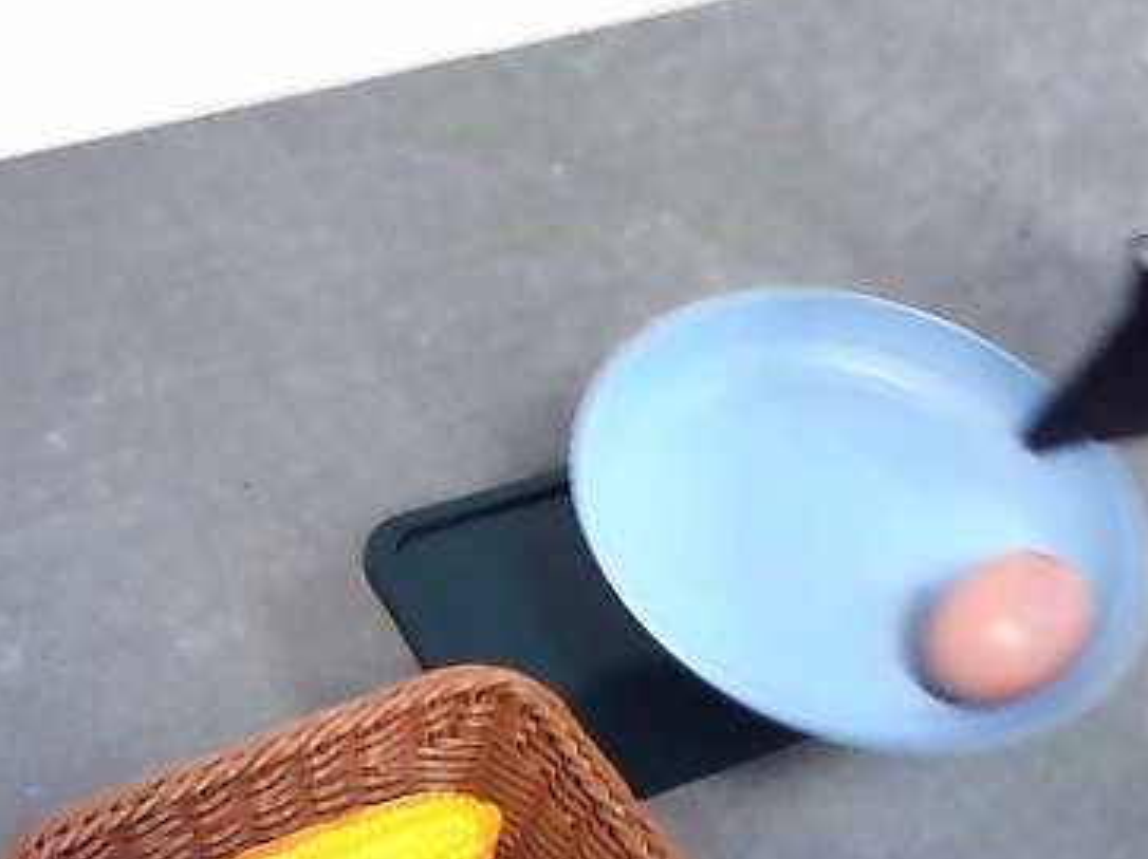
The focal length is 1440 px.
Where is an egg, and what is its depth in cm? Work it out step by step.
Location: (1006, 629)
Edge pixels: (923, 683), (1081, 577)
Span in pixels = sqrt((1081 - 923)**2 + (683 - 577)**2) = 190 px
Actual span ~ 6.4 cm
Distance = focal length * actual span / span in pixels = 1440 * 6.4 / 190 = 48.5 cm
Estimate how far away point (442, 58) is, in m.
0.889
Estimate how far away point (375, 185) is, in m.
0.799
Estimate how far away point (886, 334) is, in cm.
57.3
